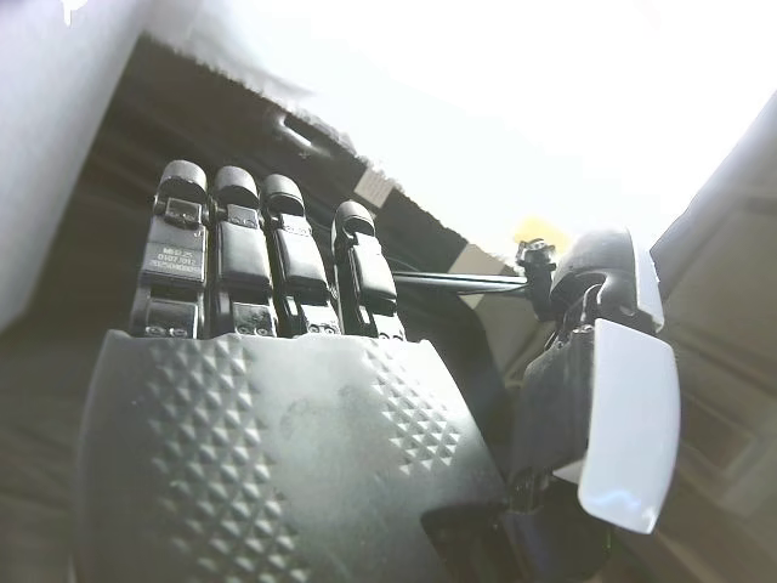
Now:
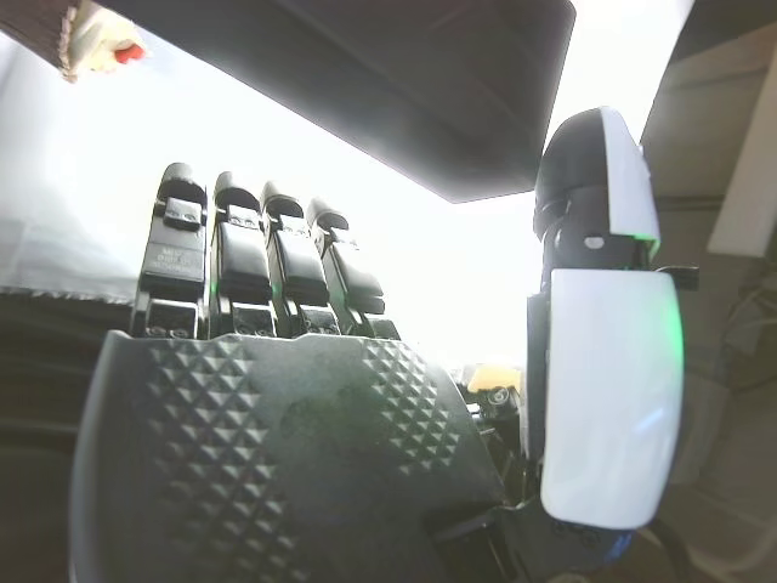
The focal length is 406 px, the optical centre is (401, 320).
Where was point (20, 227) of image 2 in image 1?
[212, 25]
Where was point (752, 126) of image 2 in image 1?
out of view
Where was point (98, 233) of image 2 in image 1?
[261, 43]
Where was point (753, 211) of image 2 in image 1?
out of view
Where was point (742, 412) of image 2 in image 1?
out of view
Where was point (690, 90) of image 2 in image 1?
out of view
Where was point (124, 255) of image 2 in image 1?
[275, 66]
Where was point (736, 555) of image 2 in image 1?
out of view
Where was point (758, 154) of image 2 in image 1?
out of view
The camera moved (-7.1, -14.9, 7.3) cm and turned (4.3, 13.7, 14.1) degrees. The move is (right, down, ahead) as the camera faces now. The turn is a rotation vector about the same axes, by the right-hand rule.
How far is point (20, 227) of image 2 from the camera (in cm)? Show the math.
Same point in image 1: (212, 25)
Lens distortion: too large to triangulate
Depth by eye ~ 31.7 cm
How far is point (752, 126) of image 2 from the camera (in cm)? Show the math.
Same point in image 1: out of view, so can't triangulate
Depth by eye ~ 149.3 cm
